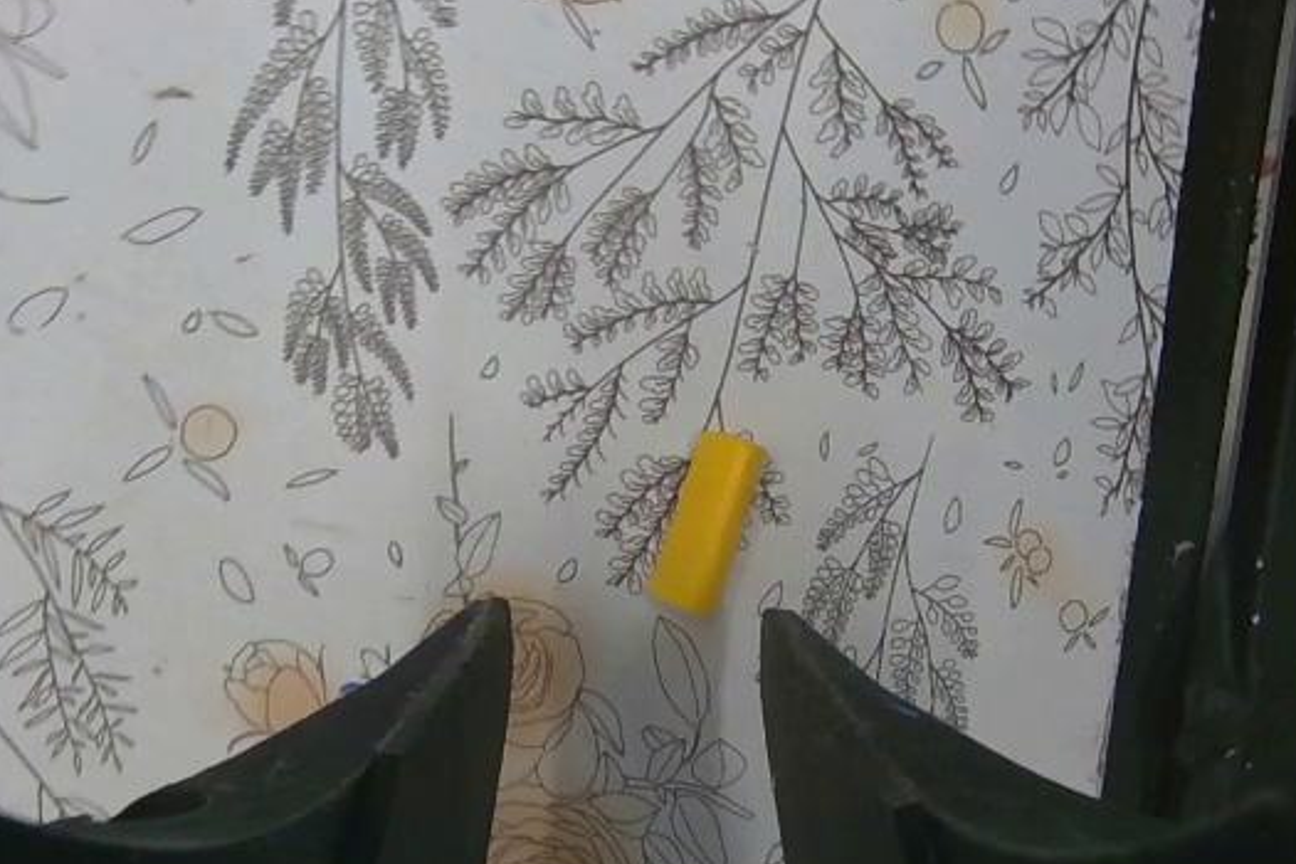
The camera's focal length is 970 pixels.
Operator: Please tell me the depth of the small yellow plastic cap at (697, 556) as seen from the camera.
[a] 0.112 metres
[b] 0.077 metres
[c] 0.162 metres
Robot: [c]
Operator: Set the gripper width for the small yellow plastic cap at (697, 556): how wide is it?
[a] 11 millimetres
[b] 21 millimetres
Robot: [a]
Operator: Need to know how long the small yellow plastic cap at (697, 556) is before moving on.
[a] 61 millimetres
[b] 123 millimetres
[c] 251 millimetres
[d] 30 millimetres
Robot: [d]
